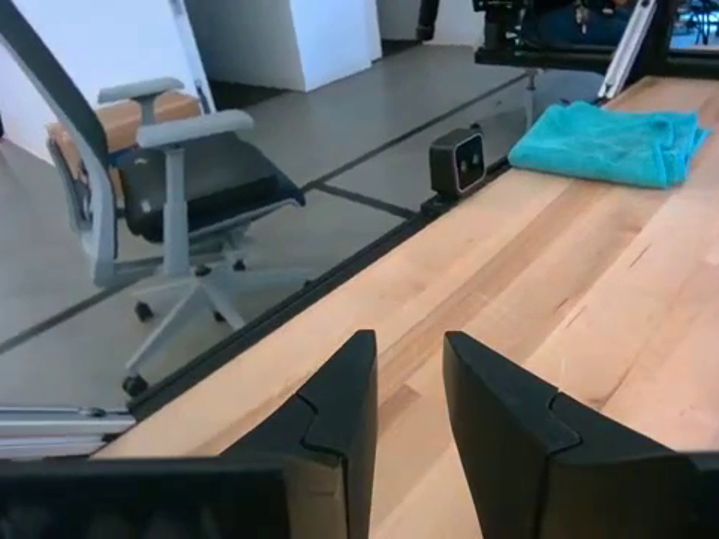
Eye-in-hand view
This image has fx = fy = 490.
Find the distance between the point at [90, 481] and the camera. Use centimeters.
~3.5 centimeters.
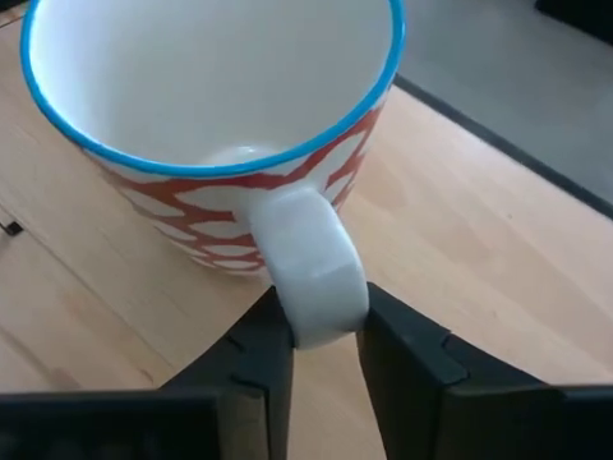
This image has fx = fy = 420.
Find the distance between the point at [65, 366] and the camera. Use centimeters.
~28.5 centimeters.
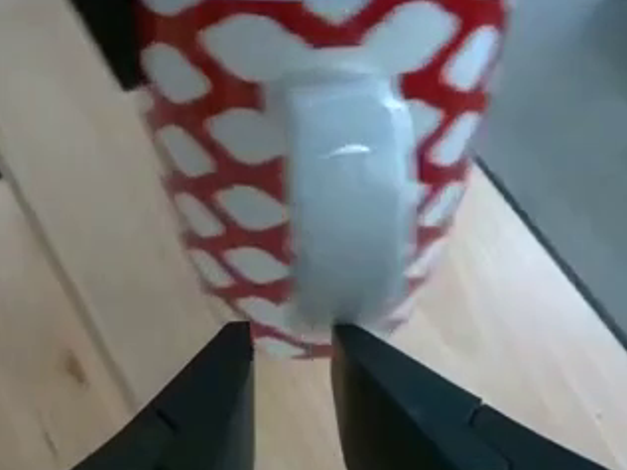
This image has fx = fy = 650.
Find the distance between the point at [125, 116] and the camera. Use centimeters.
~25.5 centimeters.
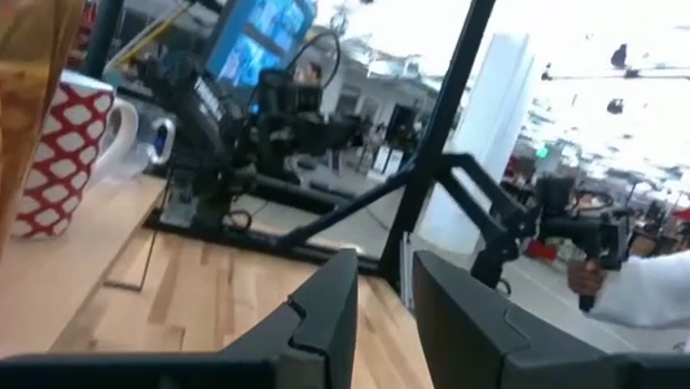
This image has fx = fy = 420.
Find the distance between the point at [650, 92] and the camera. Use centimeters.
~444.6 centimeters.
